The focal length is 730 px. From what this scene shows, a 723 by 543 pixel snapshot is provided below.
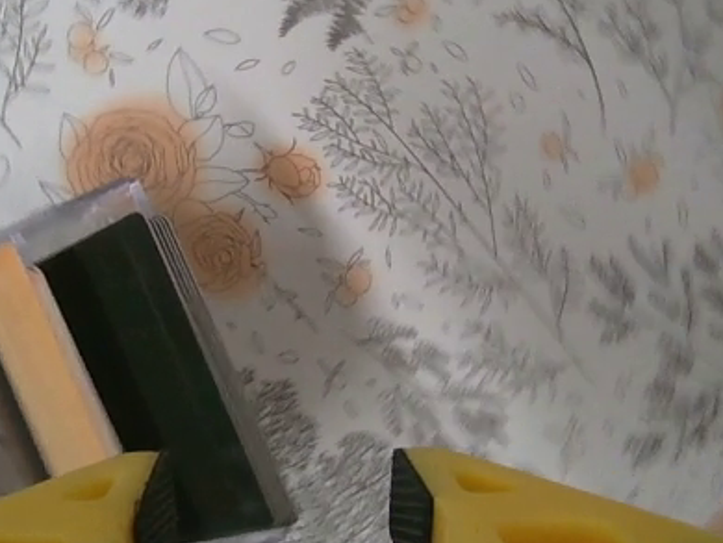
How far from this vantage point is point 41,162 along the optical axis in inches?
9.08

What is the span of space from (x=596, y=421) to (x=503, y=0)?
0.169m

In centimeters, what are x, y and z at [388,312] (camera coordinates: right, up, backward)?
(0.9, -1.4, -27.0)

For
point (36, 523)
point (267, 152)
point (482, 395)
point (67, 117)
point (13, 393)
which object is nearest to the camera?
point (36, 523)

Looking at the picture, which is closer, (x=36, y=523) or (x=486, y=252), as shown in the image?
(x=36, y=523)

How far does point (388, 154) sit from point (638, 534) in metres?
0.211

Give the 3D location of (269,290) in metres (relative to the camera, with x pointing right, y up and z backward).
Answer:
(-0.033, -0.006, -0.255)

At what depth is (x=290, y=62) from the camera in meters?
0.260

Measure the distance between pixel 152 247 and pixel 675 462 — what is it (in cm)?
23.3

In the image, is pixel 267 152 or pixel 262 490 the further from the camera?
pixel 267 152

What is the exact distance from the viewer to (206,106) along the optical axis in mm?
249

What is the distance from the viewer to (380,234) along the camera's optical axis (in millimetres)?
270

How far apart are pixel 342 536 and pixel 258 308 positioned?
8.5 centimetres

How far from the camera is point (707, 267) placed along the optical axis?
316mm

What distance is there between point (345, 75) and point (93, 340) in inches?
5.38

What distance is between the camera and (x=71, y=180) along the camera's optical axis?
234 mm

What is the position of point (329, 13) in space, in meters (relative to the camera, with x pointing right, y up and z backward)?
(-0.012, 0.097, -0.265)

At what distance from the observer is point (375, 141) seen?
0.885 feet

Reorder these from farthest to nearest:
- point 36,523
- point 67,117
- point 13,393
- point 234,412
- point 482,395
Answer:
point 482,395
point 67,117
point 13,393
point 234,412
point 36,523

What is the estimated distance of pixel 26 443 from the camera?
20.9 cm

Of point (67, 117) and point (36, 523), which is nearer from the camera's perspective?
point (36, 523)

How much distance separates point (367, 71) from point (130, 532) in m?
0.222

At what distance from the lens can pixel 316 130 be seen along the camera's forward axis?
26.2 centimetres
